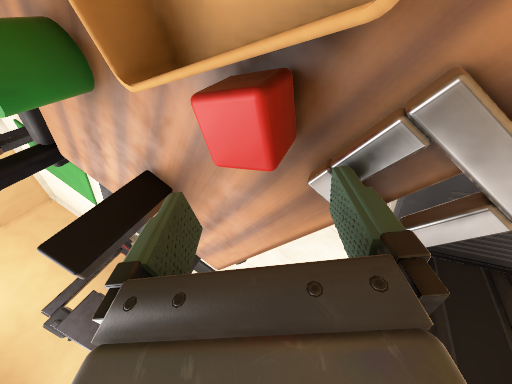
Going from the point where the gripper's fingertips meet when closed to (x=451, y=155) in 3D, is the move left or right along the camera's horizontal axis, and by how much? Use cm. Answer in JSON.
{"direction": "right", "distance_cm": 9.1}

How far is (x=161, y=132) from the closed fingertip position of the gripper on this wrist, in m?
0.136

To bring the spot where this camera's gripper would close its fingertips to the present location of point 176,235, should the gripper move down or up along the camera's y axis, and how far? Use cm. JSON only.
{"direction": "down", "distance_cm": 1.9}

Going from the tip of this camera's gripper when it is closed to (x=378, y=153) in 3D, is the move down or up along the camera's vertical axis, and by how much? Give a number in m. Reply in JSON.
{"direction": "up", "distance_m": 0.028}

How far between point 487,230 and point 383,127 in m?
0.083

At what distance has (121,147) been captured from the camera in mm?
250

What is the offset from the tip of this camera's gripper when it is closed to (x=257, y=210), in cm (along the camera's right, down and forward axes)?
(0.0, 1.4, 8.0)

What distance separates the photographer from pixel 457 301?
1.925ft

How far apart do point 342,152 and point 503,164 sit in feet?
0.219

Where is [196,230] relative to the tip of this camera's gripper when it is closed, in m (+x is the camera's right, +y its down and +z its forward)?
(-0.045, 0.021, 0.006)

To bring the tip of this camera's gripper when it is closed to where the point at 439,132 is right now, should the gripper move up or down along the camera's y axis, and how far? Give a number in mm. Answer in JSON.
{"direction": "up", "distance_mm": 34}

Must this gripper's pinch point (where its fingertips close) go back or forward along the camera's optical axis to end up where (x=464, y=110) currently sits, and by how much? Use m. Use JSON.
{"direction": "back", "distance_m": 0.052}

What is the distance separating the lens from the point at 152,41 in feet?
0.382

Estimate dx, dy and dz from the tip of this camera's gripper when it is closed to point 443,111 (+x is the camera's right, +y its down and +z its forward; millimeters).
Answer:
(78, -41, -49)

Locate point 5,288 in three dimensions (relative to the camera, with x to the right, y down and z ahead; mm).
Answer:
(-4577, 1763, 3506)

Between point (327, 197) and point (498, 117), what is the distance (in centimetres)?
8.4

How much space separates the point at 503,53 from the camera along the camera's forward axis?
0.075 metres

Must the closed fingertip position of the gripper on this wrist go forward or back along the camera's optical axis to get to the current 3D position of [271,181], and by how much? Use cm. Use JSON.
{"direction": "forward", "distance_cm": 4.2}

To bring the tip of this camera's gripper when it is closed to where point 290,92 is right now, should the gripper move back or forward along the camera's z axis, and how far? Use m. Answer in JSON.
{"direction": "back", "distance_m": 0.023}

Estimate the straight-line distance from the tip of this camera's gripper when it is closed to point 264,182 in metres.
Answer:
0.050
